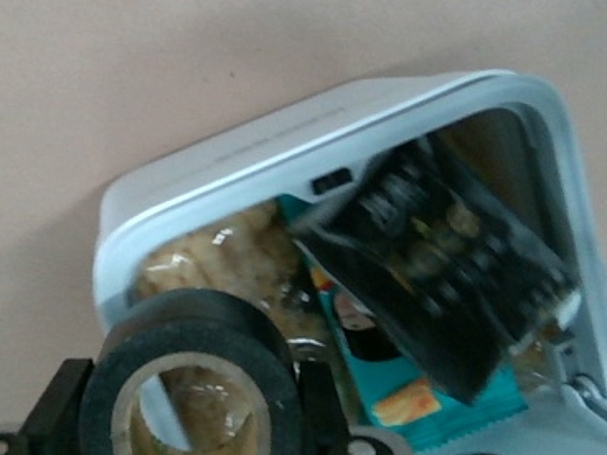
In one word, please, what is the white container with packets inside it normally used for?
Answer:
Storage
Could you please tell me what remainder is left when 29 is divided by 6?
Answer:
A remainder of 5
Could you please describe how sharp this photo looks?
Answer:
The photo is rather soft and slightly blurry.
How far off is the spot at pixel [302, 56] from whoever took this picture, in meters? Roughly is fine.
Answer:
Approximately 0.29 m.
Estimate the camera's range to the black packet at [444, 266]. Report lengths in meters. Roughly is fine.
Answer:
Approximately 0.20 m.
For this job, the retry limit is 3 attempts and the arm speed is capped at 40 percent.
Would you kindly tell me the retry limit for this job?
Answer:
The retry limit is 3 attempts.
For the log: distance between the black packet at [444, 266] and the spot at pixel [545, 368], in meters? Roughly is fine.
Answer:
Approximately 0.07 m.
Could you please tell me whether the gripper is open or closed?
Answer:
The gripper is open, with its black jaws apart on either side of a round black object.
Say how far the spot at pixel [452, 78] is from the spot at pixel [517, 391]. Report lengths in meters. Roughly is fine.
Answer:
Approximately 0.11 m.
